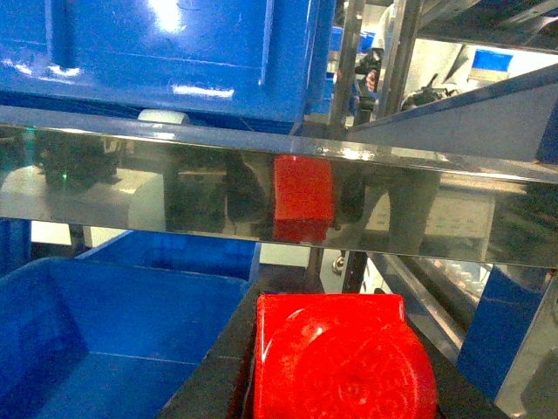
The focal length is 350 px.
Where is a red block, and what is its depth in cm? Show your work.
Position in the image: (342, 355)
Edge pixels: (256, 356), (426, 356)
Size in the image = 426 − 256 = 170 px
True size ≈ 3.2 cm
Depth = focal length × true size / size in the image = 350 × 3.2 / 170 = 6.6 cm
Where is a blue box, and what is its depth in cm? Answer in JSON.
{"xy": [84, 346], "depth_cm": 57.2}
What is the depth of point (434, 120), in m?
0.35
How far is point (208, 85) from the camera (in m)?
0.17
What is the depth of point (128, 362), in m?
0.56
